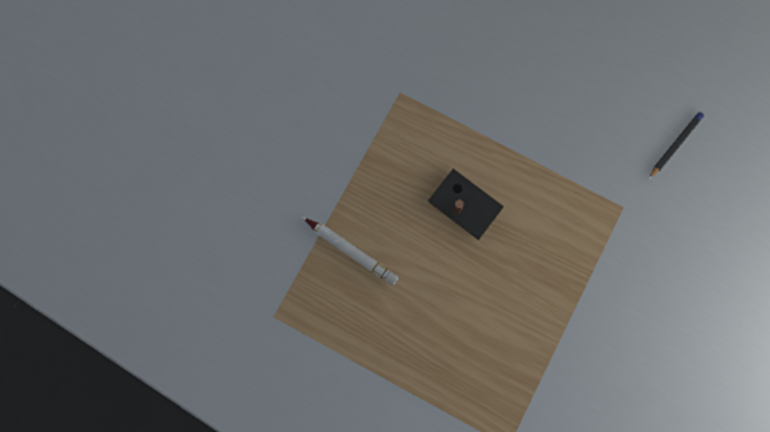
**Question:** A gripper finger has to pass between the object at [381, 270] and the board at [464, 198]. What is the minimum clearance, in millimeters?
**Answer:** 76

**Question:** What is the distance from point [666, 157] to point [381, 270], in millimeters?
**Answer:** 305

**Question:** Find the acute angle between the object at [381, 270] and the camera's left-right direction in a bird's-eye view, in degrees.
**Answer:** 35

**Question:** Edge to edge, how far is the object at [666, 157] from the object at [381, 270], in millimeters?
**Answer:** 266

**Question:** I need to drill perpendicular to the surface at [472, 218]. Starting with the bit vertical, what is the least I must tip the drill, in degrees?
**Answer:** 1

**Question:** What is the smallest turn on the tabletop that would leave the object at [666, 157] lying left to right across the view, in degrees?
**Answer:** 49

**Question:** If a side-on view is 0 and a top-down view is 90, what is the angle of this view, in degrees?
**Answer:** 78

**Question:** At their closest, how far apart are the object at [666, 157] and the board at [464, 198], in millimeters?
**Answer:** 148

